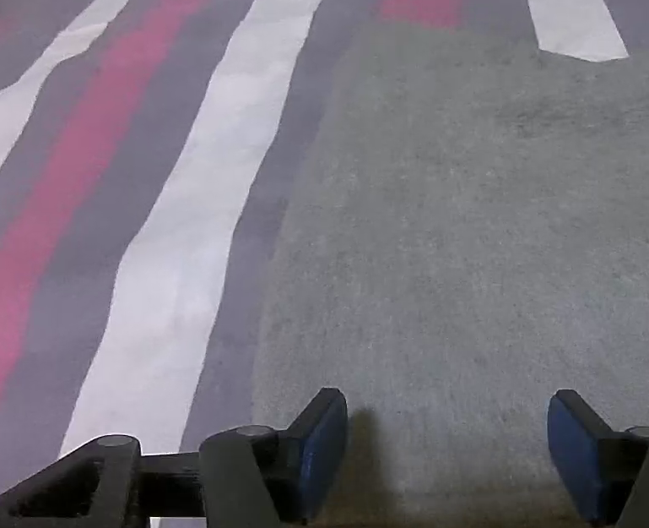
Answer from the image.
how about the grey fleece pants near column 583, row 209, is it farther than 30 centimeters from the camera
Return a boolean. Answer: False
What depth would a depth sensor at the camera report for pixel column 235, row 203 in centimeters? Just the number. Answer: 30.2
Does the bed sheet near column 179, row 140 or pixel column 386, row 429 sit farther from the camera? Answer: bed sheet near column 179, row 140
